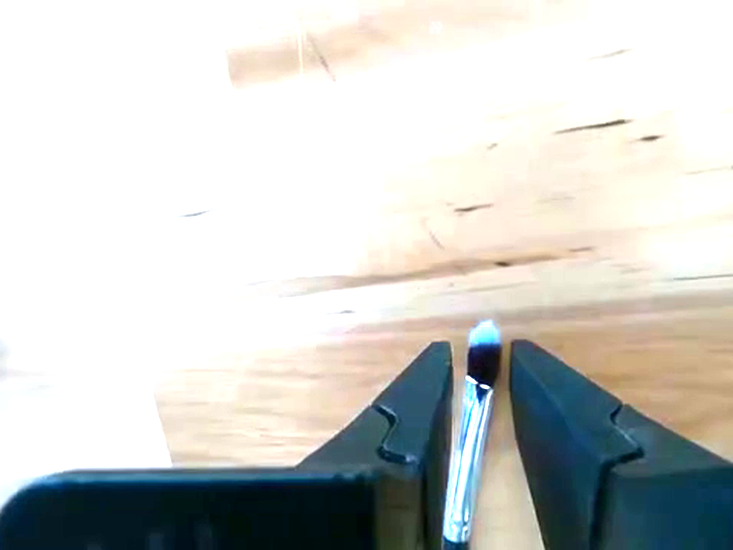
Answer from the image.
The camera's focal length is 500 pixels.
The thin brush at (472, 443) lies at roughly 12 cm from the camera.
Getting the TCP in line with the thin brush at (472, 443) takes 0 cm left and 2 cm down.
